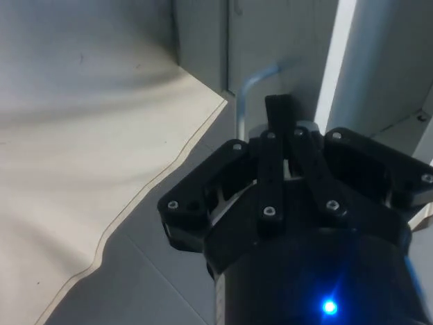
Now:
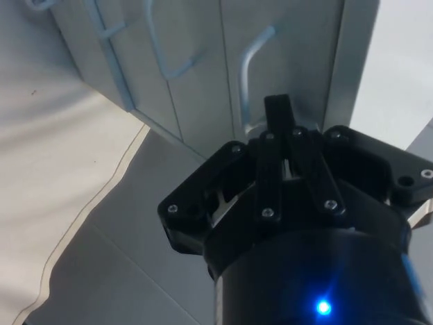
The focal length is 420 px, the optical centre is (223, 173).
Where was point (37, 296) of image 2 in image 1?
[92, 262]
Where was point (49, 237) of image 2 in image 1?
[112, 207]
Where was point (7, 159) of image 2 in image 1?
[102, 123]
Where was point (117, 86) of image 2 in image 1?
[220, 66]
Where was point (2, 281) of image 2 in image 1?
[66, 241]
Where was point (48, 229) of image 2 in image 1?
[113, 199]
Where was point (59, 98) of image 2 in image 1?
[154, 76]
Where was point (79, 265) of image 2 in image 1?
hidden
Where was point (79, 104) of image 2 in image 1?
[167, 85]
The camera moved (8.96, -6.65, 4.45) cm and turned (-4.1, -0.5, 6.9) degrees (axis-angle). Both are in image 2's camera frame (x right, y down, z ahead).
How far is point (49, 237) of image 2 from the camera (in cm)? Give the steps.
Match in image 1: (112, 207)
Lens distortion: small
With the camera's turn undone = (112, 207) rotated by (4.1, 0.5, -6.9) degrees = (119, 190)
Shift in x = 119 − 49 = 70 px
Pixels from centre = 119 − 223 = -104 px
Depth = (focal length × move right − pixels from centre × move ahead) / shift = (420 × 8.96 − (-104) × 4.45) / 70 = (3763.2 − (-462.8)) / 70 = 4226 / 70 = 60.4 cm
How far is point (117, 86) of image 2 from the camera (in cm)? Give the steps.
Match in image 1: (220, 66)
Lens distortion: small
With the camera's turn undone = (220, 66) rotated by (4.1, 0.5, -6.9) degrees = (209, 34)
Shift in x = 209 − 117 = 92 px
Pixels from centre = 209 − 223 = -14 px
Depth = (focal length × move right − pixels from centre × move ahead) / shift = (420 × 8.96 − (-14) × 4.45) / 92 = (3763.2 − (-62.3)) / 92 = 3825.5 / 92 = 41.6 cm
